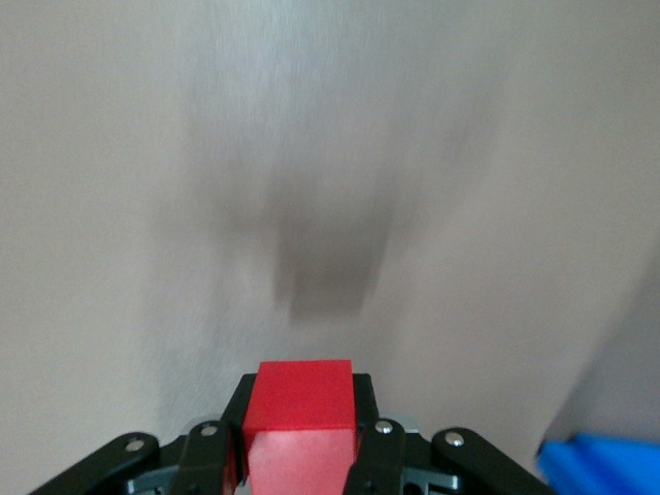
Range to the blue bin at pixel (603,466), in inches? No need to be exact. It's about 9in away.
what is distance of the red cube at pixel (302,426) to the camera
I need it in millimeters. Close to 125mm.
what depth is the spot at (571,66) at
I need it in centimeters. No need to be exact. The depth is 19cm.
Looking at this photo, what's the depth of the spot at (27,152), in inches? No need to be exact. Approximately 7in.
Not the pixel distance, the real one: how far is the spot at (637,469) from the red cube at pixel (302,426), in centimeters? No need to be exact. They're about 22cm apart.
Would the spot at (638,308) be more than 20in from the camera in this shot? No.
